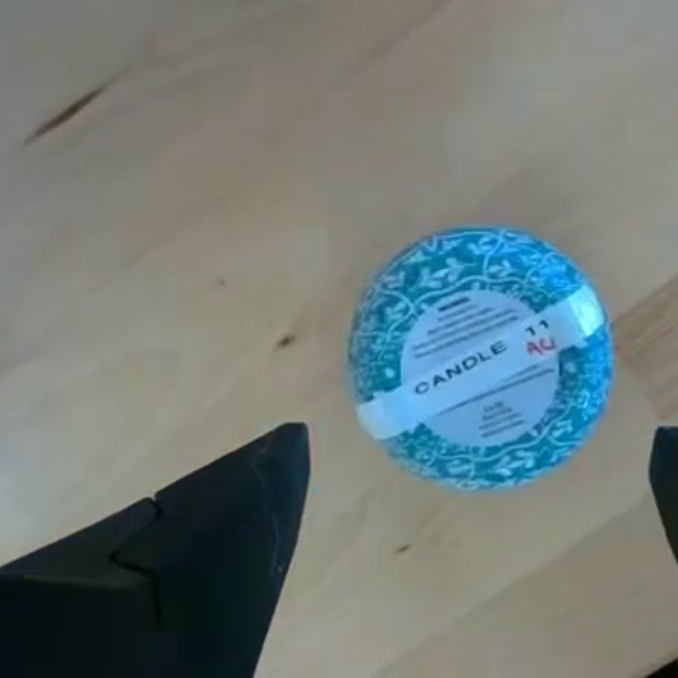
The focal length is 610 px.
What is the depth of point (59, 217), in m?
0.172
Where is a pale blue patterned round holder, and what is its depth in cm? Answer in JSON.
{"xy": [481, 339], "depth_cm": 12.6}
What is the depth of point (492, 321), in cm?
12.6
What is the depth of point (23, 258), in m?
0.175
